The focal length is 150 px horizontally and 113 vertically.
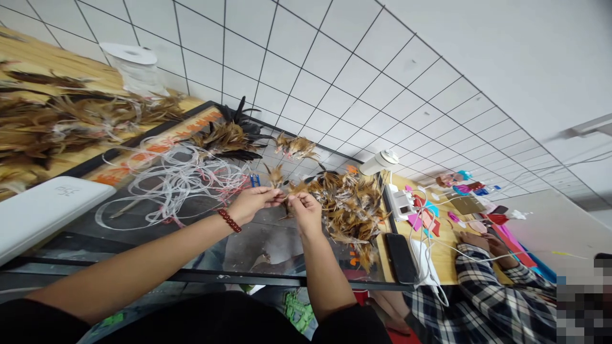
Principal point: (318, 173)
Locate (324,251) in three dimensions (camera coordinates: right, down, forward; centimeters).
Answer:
(1.2, 20.3, 29.7)

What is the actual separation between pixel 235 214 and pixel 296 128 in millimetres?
483

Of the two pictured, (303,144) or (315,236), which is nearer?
(315,236)

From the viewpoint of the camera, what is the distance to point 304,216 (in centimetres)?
30.4

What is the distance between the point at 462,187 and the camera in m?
0.808

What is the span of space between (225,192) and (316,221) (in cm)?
22.7

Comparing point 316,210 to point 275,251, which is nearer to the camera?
point 316,210

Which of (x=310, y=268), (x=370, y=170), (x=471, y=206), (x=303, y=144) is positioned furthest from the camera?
(x=471, y=206)

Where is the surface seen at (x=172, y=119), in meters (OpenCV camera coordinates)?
(-0.388, -0.190, 0.401)

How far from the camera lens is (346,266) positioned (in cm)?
37.9

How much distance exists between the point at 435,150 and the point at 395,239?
543mm

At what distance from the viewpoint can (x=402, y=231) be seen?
543 mm

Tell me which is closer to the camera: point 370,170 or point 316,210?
point 316,210

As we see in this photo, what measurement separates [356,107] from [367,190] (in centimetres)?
37.3

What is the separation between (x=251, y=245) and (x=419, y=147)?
1.202 meters

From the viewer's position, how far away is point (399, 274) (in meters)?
0.409

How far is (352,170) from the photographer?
26.15 inches

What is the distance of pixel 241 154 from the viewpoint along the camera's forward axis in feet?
1.283

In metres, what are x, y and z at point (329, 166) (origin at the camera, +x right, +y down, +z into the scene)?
(0.058, -0.048, 0.823)

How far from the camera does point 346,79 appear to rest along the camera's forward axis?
1.435ft

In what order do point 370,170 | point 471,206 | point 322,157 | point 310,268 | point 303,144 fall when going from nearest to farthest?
point 310,268, point 303,144, point 370,170, point 322,157, point 471,206

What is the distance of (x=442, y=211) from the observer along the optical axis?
831mm

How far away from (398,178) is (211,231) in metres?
0.928
